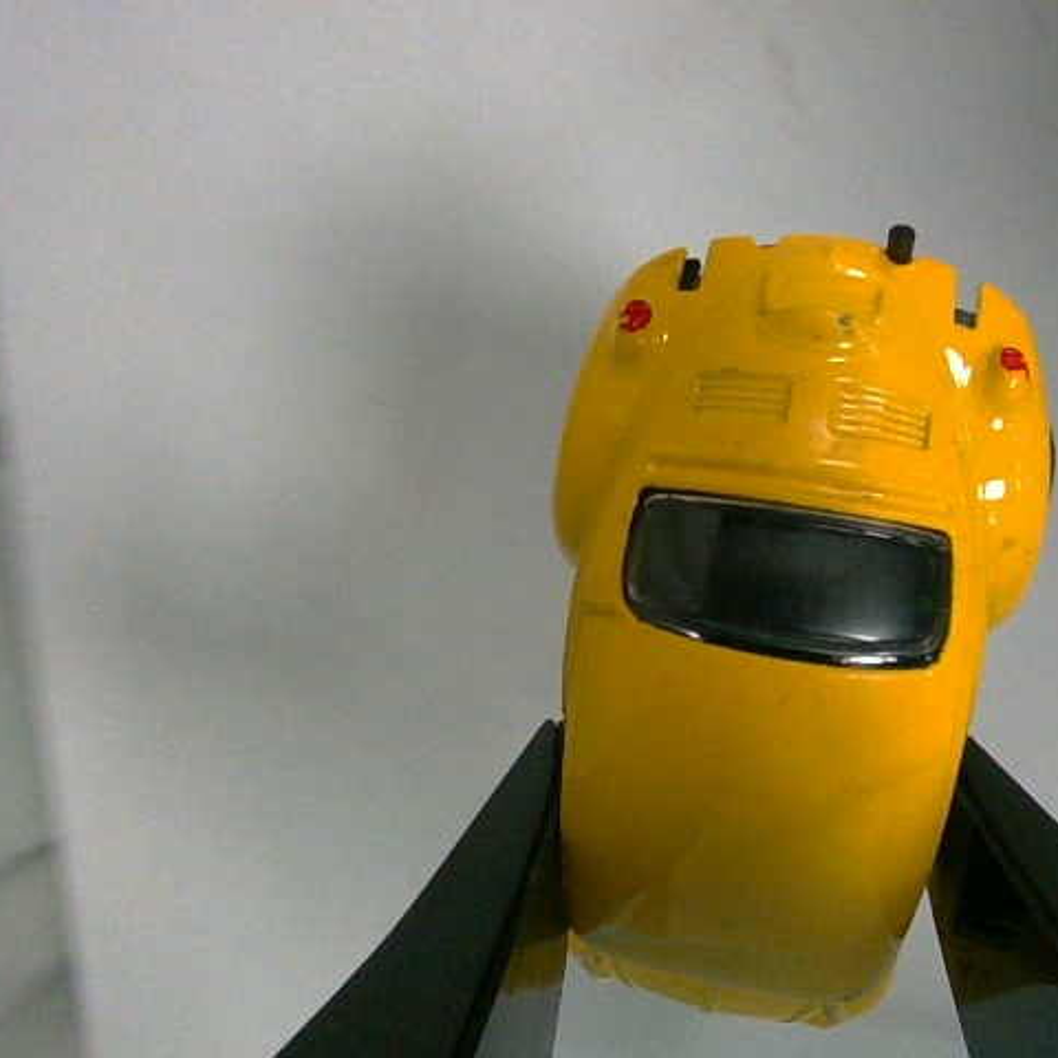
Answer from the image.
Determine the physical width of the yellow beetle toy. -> Around 3.6 centimeters
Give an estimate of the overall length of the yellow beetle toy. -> Around 7.5 centimeters
